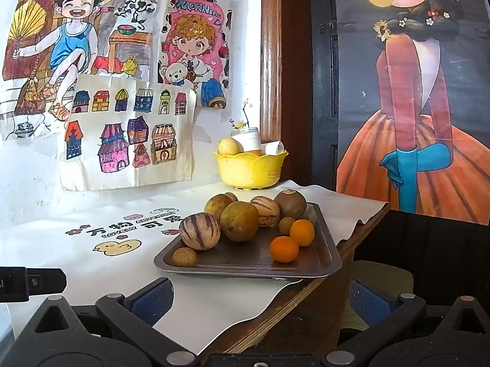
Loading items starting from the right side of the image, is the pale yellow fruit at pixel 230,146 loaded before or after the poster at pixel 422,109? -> after
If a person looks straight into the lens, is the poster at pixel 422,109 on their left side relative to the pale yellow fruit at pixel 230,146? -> yes
